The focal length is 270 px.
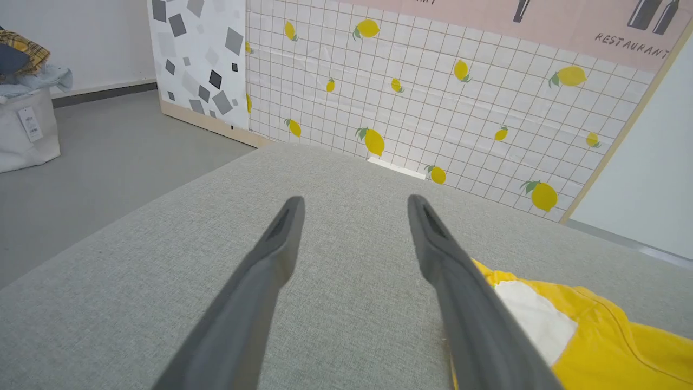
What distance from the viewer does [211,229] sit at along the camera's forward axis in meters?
0.278

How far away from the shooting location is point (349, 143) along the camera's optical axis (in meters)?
1.017

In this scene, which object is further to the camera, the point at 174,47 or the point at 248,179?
the point at 174,47

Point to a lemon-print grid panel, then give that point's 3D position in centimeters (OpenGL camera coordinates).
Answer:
(433,92), at (27.7, 29.2, -82.9)

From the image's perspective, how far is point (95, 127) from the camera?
1.172m

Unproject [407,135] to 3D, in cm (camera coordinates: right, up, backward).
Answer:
(21.6, 17.2, -92.0)

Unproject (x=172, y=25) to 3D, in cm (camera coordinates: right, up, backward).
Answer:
(-72.1, 66.2, -106.7)

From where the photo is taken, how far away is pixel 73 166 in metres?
0.913

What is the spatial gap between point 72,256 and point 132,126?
130.9 centimetres

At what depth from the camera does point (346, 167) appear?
1.448ft

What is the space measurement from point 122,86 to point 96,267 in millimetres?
1767

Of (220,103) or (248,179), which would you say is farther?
(220,103)

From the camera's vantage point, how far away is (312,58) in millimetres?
922

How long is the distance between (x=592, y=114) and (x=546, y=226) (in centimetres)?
56.1

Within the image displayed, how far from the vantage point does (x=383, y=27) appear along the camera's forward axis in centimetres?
80.0

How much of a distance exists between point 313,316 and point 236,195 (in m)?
0.193

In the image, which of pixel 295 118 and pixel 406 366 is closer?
pixel 406 366

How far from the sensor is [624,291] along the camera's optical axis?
279 millimetres
